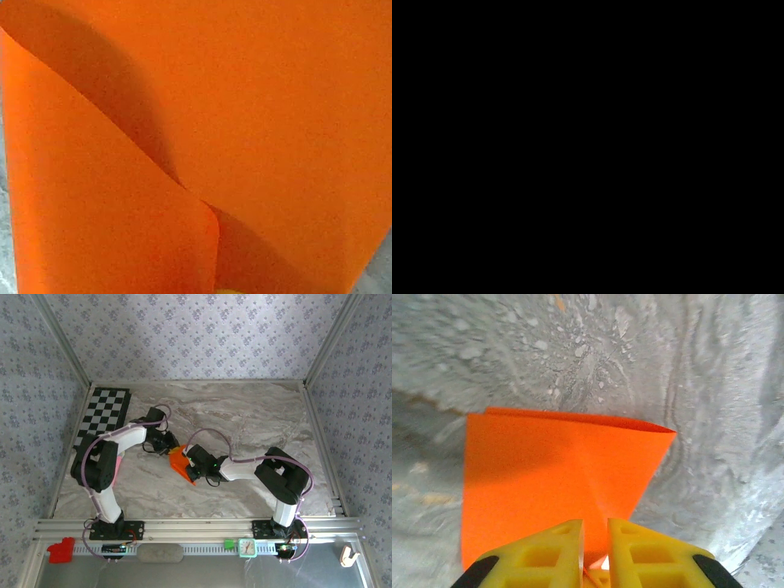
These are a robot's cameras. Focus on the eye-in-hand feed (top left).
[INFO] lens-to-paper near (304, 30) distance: 9.8 cm
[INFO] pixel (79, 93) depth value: 10.9 cm
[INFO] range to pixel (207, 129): 10.1 cm
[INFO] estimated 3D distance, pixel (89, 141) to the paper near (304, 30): 5.3 cm
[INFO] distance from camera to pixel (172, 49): 10.6 cm
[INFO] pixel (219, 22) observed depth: 10.4 cm
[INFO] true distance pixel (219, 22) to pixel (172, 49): 1.2 cm
